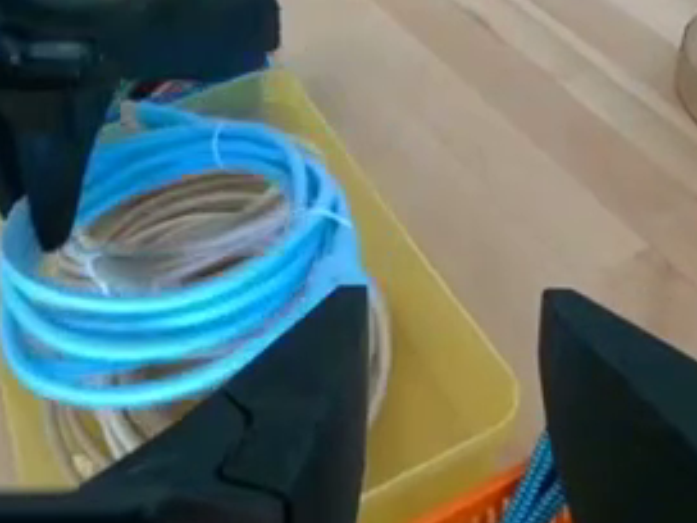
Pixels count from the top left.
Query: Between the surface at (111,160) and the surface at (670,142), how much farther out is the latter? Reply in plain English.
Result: Something like 13.2 cm.
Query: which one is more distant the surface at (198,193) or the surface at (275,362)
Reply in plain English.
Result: That would be the surface at (198,193).
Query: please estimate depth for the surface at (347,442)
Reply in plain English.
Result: That's 8.6 cm.
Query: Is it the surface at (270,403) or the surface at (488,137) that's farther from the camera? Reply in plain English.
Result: Probably the surface at (488,137).
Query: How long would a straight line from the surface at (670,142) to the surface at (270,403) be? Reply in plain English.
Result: Close to 48.1 cm.
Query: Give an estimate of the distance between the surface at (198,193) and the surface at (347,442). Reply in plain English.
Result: That's roughly 32.7 cm.
